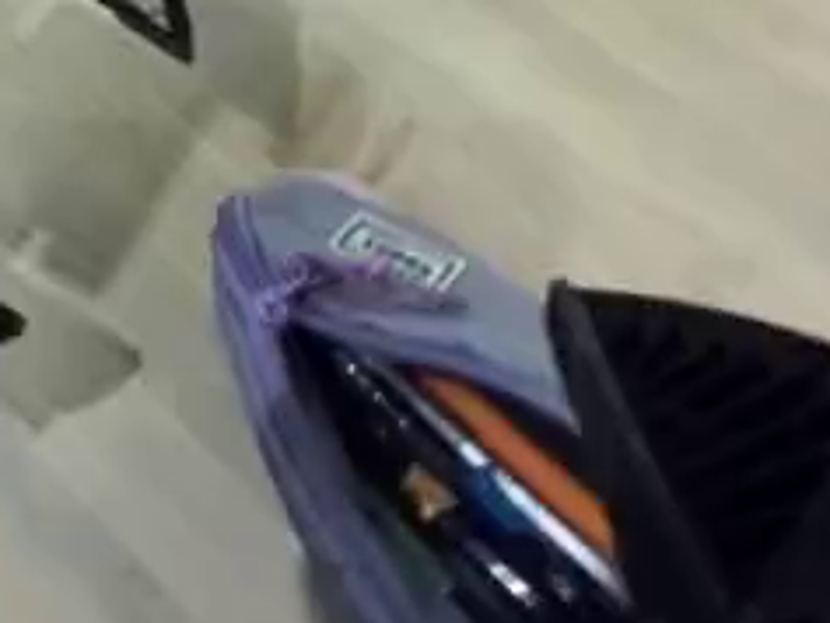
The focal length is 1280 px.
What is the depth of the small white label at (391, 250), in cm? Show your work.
Actual size ≈ 3.8 cm
Edge pixels: (341, 228), (453, 278)
Size in pixels = √((453 − 341)² + (278 − 228)²) = 123 px
Distance = focal length × actual size ÷ size in pixels = 1280 × 3.8 ÷ 123 = 39.5 cm
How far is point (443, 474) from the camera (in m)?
0.390
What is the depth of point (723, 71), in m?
0.435
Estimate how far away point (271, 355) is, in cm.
35.7
